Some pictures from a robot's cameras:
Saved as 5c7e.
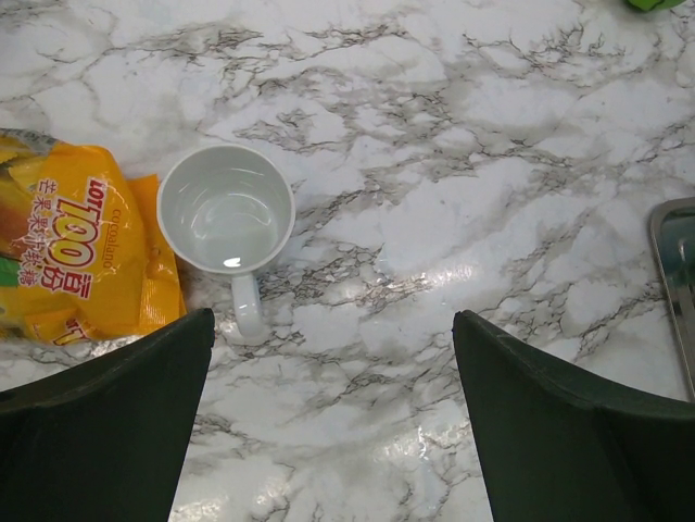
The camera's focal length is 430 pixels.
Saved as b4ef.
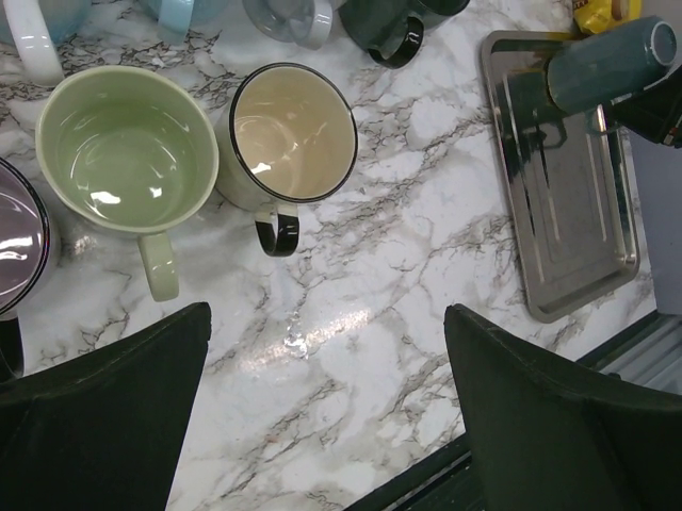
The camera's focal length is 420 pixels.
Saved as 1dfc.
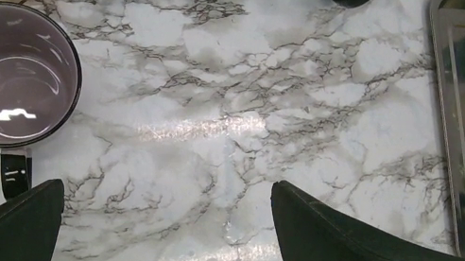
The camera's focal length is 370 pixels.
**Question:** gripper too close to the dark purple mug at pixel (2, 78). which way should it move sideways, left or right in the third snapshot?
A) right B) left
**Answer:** A) right

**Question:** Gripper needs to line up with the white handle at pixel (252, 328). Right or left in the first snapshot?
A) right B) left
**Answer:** B) left

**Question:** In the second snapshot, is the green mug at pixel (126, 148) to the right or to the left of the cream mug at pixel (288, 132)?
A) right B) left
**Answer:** B) left

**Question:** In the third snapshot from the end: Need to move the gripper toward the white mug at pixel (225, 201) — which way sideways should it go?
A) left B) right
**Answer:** A) left

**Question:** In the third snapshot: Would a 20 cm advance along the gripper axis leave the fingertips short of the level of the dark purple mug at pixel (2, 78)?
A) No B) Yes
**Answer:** A) No

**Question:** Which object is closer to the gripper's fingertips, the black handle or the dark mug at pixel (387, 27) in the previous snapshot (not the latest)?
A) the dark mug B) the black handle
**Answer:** B) the black handle

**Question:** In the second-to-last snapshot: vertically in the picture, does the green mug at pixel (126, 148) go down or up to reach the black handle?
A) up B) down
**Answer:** B) down

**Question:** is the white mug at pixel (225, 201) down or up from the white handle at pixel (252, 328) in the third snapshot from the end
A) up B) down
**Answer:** A) up

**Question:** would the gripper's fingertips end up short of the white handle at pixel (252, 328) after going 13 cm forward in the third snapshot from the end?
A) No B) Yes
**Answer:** A) No

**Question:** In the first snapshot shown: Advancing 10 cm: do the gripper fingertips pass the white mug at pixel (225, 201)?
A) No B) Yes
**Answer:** A) No

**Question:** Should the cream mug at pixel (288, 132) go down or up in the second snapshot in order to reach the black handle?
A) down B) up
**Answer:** A) down

